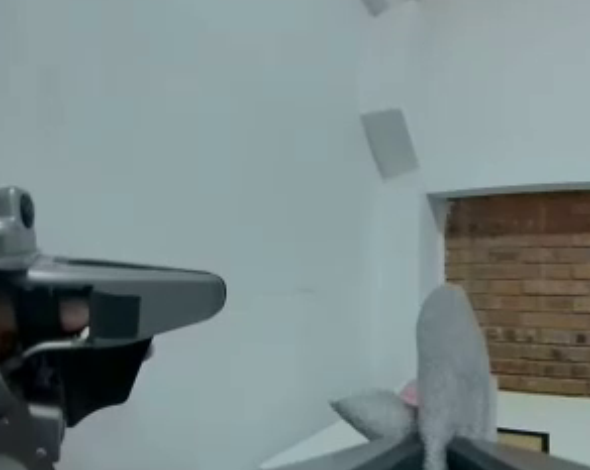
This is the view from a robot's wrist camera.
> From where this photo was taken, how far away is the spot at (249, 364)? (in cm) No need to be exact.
61 cm.
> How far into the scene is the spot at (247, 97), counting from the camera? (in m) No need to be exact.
It's 0.68 m away.
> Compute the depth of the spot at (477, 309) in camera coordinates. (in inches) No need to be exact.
I'd estimate 37 in.
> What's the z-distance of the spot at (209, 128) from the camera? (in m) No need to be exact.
The depth is 0.61 m.
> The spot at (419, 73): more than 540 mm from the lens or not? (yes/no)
Yes
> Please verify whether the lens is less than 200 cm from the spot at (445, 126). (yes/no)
Yes
